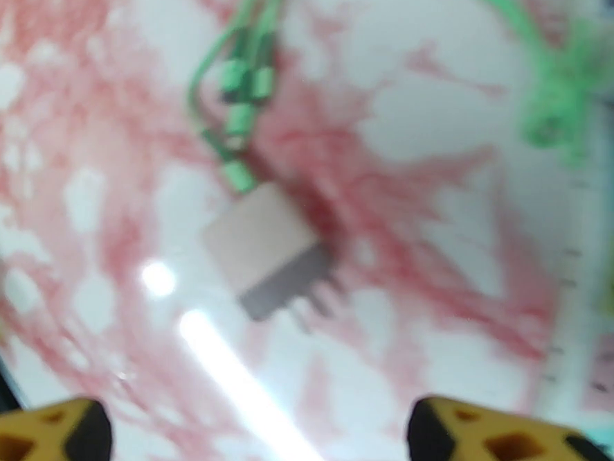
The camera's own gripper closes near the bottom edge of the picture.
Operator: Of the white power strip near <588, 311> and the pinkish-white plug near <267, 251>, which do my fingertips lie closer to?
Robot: the pinkish-white plug
